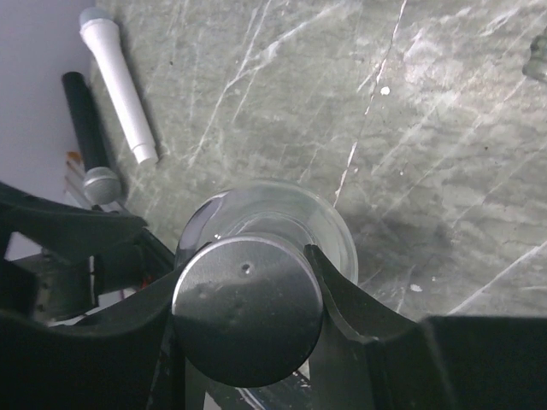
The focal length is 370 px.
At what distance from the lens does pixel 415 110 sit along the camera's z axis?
0.827 ft

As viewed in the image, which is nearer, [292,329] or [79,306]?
[292,329]

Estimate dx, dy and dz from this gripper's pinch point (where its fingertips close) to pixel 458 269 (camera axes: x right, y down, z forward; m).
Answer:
(0.126, 0.024, 0.093)

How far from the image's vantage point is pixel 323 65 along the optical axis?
0.299 metres

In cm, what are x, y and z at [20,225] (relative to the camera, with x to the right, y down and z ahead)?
(-18.0, 1.5, 26.3)

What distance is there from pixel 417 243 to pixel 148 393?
229mm

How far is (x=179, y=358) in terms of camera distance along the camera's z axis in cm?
8.5

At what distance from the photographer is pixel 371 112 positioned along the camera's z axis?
0.275 m

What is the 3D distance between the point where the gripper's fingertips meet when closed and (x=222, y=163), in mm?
257

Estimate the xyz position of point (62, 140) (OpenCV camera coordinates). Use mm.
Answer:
(-373, -114, 654)

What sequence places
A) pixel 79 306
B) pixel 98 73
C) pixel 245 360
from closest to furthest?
pixel 245 360
pixel 79 306
pixel 98 73

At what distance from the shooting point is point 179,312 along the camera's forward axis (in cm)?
8.6

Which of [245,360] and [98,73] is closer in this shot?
[245,360]

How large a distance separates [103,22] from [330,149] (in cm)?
38.3

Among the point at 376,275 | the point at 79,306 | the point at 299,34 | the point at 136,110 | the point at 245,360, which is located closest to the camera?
the point at 245,360

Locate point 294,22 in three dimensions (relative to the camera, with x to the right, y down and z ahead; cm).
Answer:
(1.8, -15.6, 31.5)

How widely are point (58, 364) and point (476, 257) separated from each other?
9.65 inches

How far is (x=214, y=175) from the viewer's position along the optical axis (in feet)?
1.322

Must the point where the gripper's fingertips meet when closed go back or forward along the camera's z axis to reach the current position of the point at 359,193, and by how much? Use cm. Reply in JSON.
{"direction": "forward", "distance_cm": 13.8}

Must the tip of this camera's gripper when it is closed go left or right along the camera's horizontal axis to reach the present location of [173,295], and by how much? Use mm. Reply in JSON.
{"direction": "left", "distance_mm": 19}

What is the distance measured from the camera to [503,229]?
0.222 metres

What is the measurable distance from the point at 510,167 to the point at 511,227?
36 mm

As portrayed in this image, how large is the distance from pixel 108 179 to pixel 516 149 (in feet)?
1.596

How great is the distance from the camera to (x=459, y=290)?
0.243 metres

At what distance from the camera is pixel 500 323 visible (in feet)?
0.109

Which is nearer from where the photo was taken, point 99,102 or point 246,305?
point 246,305

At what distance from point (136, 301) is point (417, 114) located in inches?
8.92
